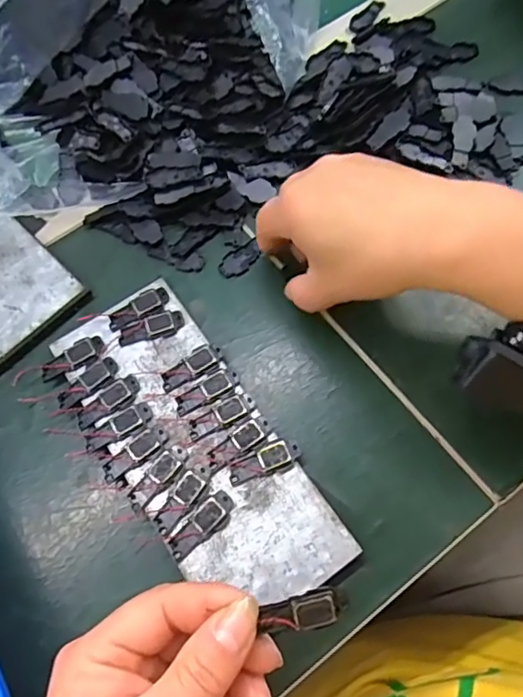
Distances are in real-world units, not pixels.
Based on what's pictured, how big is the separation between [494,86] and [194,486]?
347 millimetres

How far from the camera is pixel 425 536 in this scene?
11.05 inches

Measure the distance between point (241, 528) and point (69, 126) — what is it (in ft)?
0.985

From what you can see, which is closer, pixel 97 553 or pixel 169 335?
pixel 97 553

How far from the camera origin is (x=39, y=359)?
32.4 cm

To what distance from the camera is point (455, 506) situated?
285 millimetres

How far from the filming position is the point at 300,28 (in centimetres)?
41.3

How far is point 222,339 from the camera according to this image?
32.8 centimetres

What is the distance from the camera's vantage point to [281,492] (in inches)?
11.19

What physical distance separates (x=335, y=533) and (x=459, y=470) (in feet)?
0.253

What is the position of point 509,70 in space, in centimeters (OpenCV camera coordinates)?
(18.1, -20.3, 39.8)

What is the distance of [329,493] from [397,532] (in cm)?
4.0

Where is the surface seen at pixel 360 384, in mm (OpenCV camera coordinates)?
(57, 21, 315)

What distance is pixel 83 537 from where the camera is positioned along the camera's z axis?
288 millimetres

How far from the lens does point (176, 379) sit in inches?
12.28

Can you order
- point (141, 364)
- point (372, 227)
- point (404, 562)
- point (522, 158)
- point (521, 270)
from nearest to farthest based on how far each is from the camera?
point (521, 270), point (372, 227), point (404, 562), point (141, 364), point (522, 158)

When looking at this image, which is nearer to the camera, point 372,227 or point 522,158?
point 372,227

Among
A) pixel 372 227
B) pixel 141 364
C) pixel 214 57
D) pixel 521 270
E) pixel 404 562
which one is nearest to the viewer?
pixel 521 270

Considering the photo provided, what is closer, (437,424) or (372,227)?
(372,227)

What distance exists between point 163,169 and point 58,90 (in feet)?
0.375

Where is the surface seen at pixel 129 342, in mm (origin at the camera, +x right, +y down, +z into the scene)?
(-78, -4, 324)

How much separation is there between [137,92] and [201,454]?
10.09 inches

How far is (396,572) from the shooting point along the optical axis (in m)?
0.275
